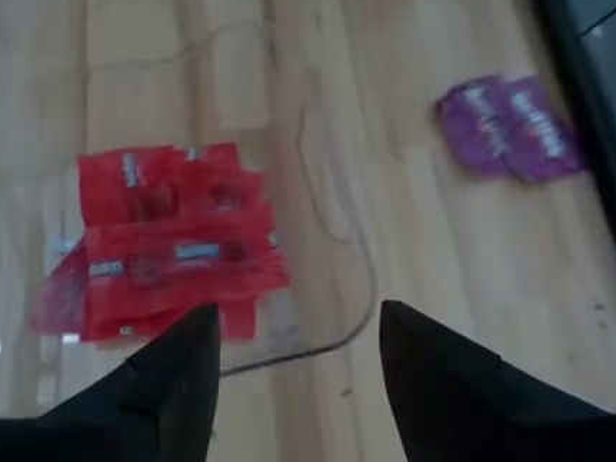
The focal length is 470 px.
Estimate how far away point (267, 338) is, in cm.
29.5
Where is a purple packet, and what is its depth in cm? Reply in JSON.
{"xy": [472, 109], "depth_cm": 36.2}
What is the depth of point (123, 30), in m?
0.354
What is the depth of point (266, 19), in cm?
37.5
